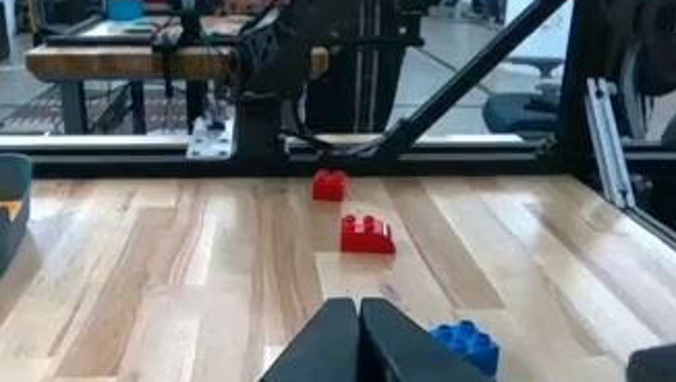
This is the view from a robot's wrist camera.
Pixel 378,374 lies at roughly 0.085 meters from the camera.
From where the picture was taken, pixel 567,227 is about 0.653 meters away.
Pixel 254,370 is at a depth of 0.407 meters.
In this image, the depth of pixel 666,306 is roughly 0.507 meters.
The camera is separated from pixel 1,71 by 4.261 meters.
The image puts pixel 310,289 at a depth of 0.512 meters.
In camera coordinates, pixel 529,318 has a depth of 0.482 meters.
